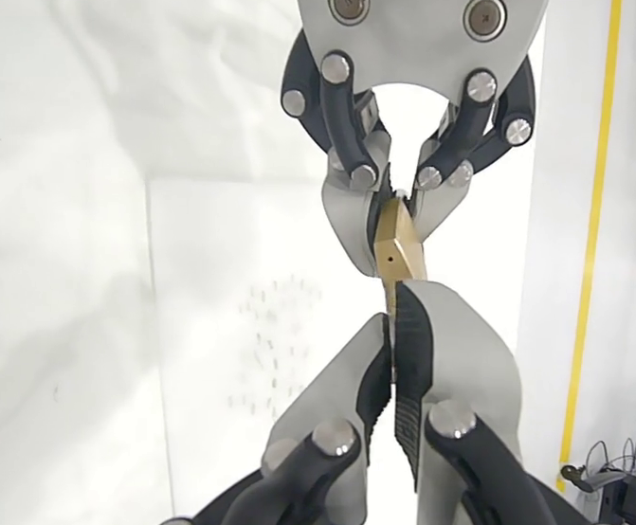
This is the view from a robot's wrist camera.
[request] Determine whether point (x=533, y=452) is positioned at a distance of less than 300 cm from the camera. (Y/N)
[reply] Y
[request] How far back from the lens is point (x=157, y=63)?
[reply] 29.3 cm
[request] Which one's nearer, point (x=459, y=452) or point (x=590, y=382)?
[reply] Point (x=459, y=452)
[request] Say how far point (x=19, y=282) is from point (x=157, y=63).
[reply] 15.2 cm
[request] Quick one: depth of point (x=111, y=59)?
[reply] 28.1 cm
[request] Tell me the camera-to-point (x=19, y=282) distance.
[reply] 26.4 cm
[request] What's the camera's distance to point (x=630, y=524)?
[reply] 183.4 cm
